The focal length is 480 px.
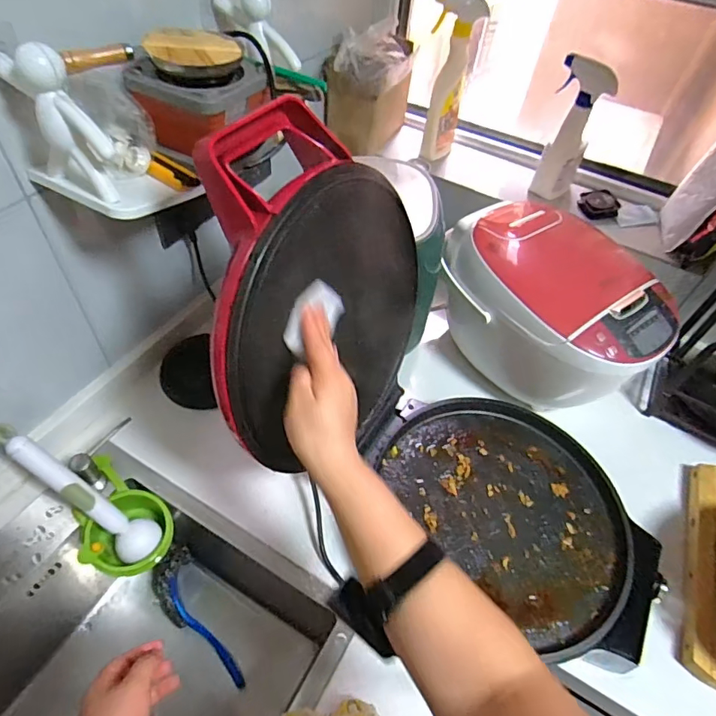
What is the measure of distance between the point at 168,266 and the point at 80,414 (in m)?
0.255

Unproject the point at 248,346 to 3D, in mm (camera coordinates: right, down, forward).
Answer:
(-95, -10, 414)

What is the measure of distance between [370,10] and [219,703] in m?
1.336

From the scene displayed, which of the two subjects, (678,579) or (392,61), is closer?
(678,579)

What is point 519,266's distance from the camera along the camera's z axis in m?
0.876

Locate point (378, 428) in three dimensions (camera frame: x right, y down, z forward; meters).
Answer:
(0.029, 0.098, 0.662)

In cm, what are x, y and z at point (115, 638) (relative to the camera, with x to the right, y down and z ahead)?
(-38.5, 44.4, 75.9)

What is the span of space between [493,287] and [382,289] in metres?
0.208

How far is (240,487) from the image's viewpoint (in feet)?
2.271

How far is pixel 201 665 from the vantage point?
0.883 m

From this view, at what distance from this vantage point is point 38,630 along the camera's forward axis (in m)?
0.669

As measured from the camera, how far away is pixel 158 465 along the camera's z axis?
2.268ft

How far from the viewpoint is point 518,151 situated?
94.1 centimetres

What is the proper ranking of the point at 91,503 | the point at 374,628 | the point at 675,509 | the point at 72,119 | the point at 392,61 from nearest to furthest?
the point at 374,628 < the point at 72,119 < the point at 91,503 < the point at 675,509 < the point at 392,61

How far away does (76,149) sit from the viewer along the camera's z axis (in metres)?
0.446

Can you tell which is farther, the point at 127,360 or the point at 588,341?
the point at 127,360

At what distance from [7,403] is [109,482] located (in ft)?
0.669

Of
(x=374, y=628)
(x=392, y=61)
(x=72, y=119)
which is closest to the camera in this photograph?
(x=374, y=628)

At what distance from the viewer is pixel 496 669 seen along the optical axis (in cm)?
31.5

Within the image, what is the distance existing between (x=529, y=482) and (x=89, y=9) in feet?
2.545

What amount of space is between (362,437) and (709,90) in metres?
2.532

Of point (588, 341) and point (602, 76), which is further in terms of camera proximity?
point (602, 76)

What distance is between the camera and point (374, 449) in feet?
2.132
